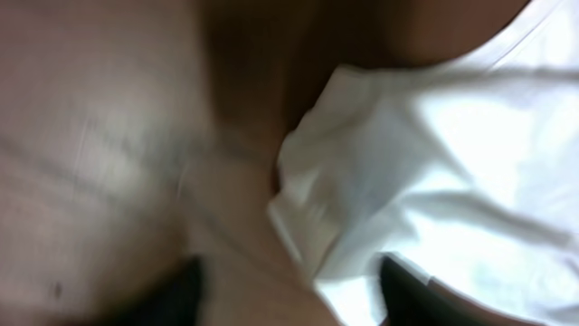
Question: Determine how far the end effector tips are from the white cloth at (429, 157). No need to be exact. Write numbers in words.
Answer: sixteen centimetres

